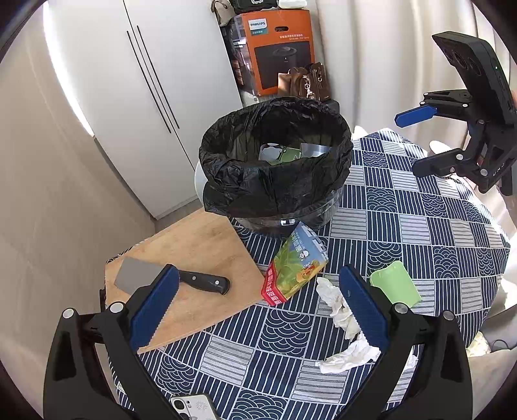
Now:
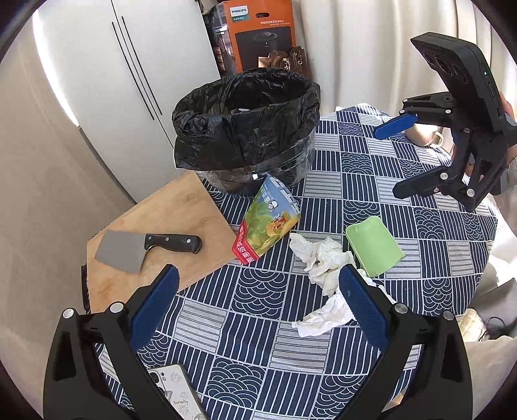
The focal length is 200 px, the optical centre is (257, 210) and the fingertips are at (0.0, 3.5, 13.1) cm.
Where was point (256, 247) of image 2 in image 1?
[285, 292]
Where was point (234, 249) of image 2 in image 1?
[263, 293]
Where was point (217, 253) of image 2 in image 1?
[244, 292]
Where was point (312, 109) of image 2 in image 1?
[348, 155]
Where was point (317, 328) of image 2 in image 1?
[338, 368]
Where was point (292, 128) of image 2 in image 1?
[329, 180]
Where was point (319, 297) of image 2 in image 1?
[341, 340]
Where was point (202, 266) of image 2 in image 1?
[230, 307]
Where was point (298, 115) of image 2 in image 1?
[336, 165]
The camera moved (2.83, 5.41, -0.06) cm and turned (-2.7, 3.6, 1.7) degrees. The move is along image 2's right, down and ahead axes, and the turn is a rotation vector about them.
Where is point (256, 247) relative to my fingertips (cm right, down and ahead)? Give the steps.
In image 1: (285, 292)
Lens distortion: too large to triangulate
Depth ≈ 28.6 cm
Right of the camera = (x − centre x) × depth ÷ focal length = (256 − 257) × 28.6 ÷ 200 = -0.1 cm
Down from the camera = (y − centre y) × depth ÷ focal length = (247 − 210) × 28.6 ÷ 200 = 5.3 cm
Offset = (right, down, depth) − fingertips = (-0.1, 5.3, 28.6) − (0.0, 3.5, 13.1) = (-0.1, 1.8, 15.5) cm
Between the fingers? no
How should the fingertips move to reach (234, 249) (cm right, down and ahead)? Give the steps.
In image 1: (263, 293)
Lens distortion: too large to triangulate
Depth ≈ 28.7 cm
Right of the camera ≈ -3.4 cm
Down from the camera ≈ 5.8 cm
Offset = (right, down, depth) − fingertips = (-3.4, 5.8, 28.7) − (0.0, 3.5, 13.1) = (-3.4, 2.3, 15.6) cm
Between the fingers? no
